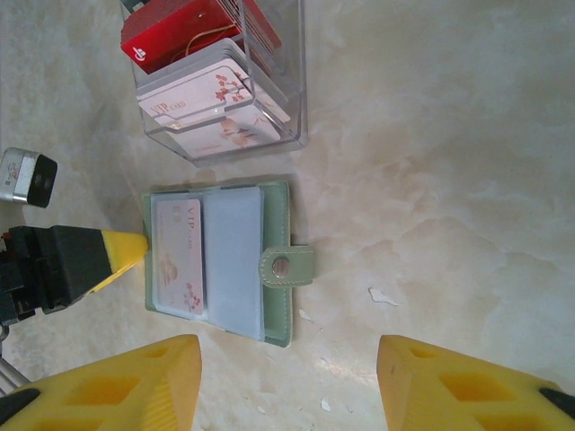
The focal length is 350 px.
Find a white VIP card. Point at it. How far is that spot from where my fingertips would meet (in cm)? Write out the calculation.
Where the fingertips would meet: pixel (290, 352), depth ≈ 9.3 cm
White VIP card: pixel (176, 229), depth ≈ 27.6 cm
Ahead = object depth - fingertip depth = 27.6 - 9.3 = 18.3 cm
Right of the fingertips ≈ -8.7 cm
Down from the fingertips ≈ -2.7 cm
Distance = √(ahead² + right² + down²) = √(18.3² + (-8.7)² + (-2.7)²) = 20.4 cm
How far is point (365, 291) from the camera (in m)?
0.195
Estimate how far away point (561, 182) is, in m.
0.142
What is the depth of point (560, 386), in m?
0.143
